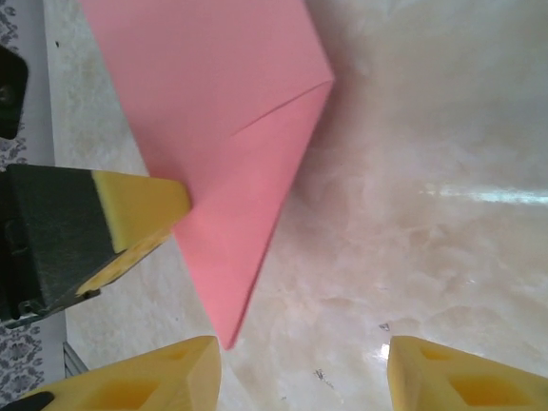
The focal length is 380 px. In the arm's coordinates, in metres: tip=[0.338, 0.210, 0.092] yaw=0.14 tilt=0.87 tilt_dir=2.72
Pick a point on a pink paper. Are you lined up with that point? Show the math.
Pink paper: at (217, 123)
Where the gripper would land if lowered straight down: (448, 294)
Gap right in the picture ~ -0.080 m
Gap up in the picture ~ 0.073 m
Picture right, in the arm's axes = (cos(yaw), sin(yaw)) = (cos(0.14), sin(0.14)) = (0.990, 0.140)
Picture up, in the arm's axes = (-sin(yaw), cos(yaw)) = (-0.140, 0.990)
Move = gap right * picture right + gap up * picture up = -0.080 * (0.990, 0.140) + 0.073 * (-0.140, 0.990) = (-0.089, 0.061) m
Goal = tip + move = (0.338, 0.210) + (-0.089, 0.061) = (0.249, 0.271) m
Distance to move = sqrt((-0.089)**2 + 0.061**2) = 0.108 m
Lined up (within 0.02 m)? 0.108 >= 0.02, so no
